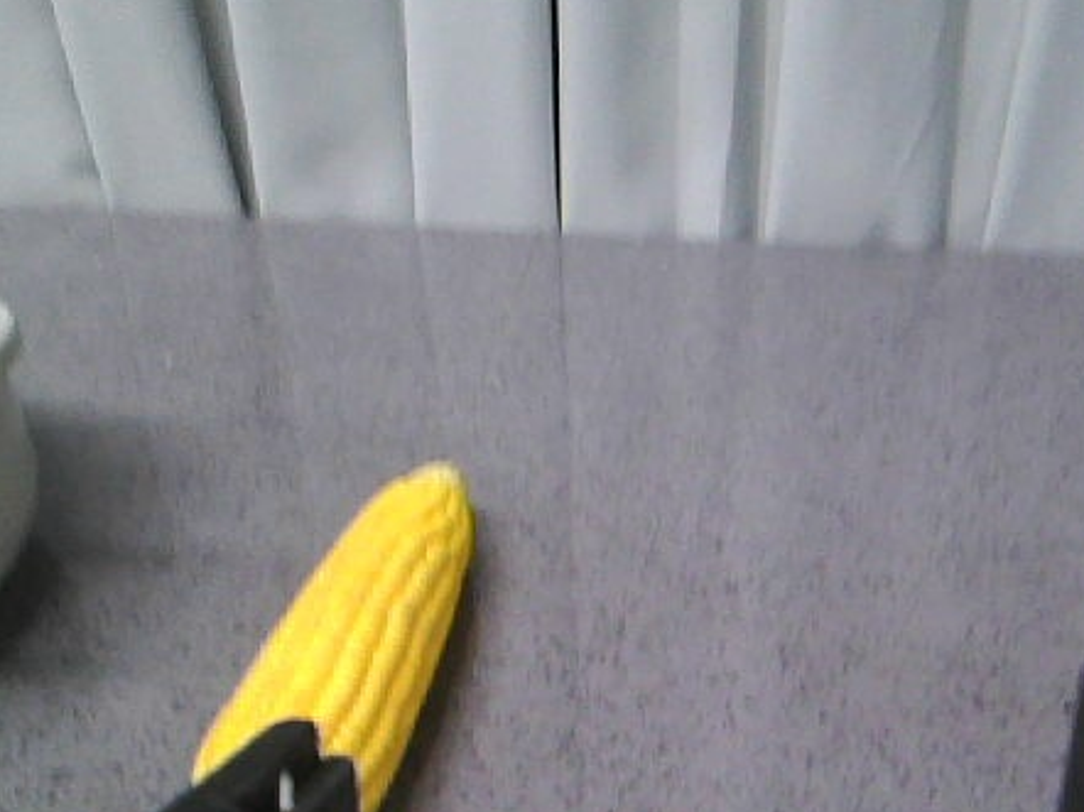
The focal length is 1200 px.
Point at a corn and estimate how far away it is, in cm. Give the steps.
Pixel: (351, 653)
Endpoints: (290, 609), (430, 675)
Apparent size = √((430 − 290)² + (675 − 609)²) = 155 px
Actual size ≈ 4.8 cm
Distance = focal length × actual size ÷ apparent size = 1200 × 4.8 ÷ 155 = 37.2 cm
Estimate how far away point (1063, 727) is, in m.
0.402
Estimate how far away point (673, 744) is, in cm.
39.0
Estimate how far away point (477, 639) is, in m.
0.430
